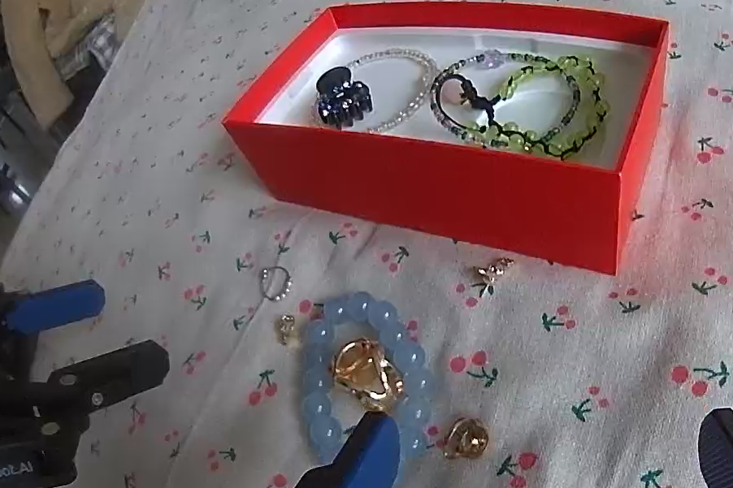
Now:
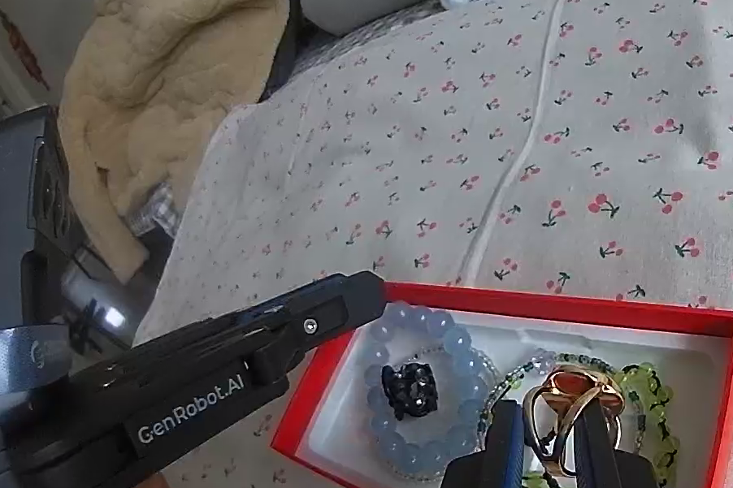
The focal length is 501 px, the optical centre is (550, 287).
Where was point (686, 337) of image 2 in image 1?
[619, 43]
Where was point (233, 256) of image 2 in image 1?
[179, 53]
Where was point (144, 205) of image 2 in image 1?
[80, 42]
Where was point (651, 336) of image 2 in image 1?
[591, 42]
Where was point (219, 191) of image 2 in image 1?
[167, 11]
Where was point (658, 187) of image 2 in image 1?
out of view
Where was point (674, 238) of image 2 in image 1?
hidden
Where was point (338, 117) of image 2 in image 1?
out of view
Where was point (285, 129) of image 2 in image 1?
out of view
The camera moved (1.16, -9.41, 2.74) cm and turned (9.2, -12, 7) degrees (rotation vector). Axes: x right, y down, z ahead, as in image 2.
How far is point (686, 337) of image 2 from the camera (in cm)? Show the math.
Same point in image 1: (619, 43)
Lens distortion: too large to triangulate
Depth by eye ≈ 17.0 cm
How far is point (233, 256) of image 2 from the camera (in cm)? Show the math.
Same point in image 1: (179, 53)
Lens distortion: too large to triangulate
Depth by eye ≈ 43.1 cm
